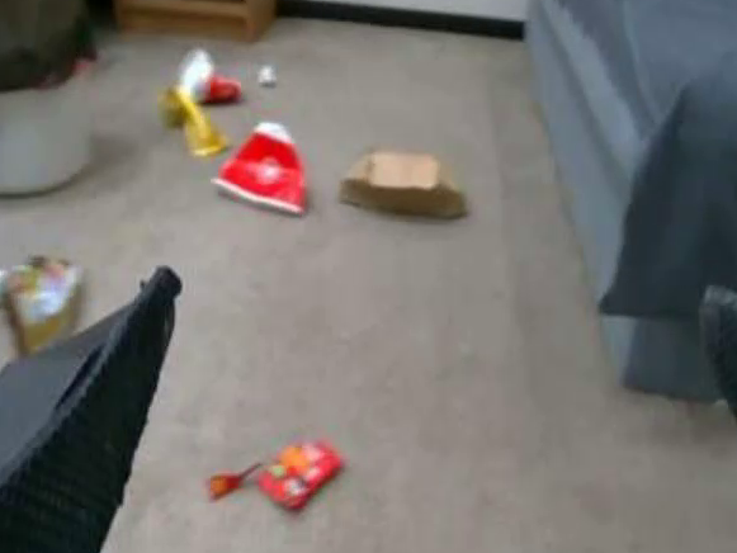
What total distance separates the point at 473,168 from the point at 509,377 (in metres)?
0.533

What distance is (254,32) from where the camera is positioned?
178.1 cm

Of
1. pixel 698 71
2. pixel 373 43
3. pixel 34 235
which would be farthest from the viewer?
pixel 373 43

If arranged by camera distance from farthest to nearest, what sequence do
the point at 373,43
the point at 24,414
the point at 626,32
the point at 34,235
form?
the point at 373,43 > the point at 34,235 > the point at 626,32 > the point at 24,414

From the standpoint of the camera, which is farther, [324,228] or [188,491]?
[324,228]

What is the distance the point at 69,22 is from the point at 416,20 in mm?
1231

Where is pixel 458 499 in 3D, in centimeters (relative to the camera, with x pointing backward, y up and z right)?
(-57.6, -15.8, 8.6)

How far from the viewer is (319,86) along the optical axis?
1518 mm

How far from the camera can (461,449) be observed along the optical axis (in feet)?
2.056

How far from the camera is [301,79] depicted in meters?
1.544

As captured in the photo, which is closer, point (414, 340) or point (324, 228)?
point (414, 340)

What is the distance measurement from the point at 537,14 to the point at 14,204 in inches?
47.21

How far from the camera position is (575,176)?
951 millimetres

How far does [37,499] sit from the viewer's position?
0.076 m

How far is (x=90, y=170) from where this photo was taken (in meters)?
1.098

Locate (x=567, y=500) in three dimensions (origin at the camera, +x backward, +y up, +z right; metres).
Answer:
(-0.577, -0.161, 0.191)

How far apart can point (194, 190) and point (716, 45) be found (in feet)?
2.544

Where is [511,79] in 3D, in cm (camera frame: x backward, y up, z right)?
(-164.8, 39.0, 38.2)

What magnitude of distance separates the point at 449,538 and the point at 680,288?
293 mm

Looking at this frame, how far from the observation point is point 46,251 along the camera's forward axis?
891mm

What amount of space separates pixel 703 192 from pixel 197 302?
595 mm

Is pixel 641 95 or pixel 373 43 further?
pixel 373 43

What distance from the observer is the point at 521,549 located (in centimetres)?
53.4
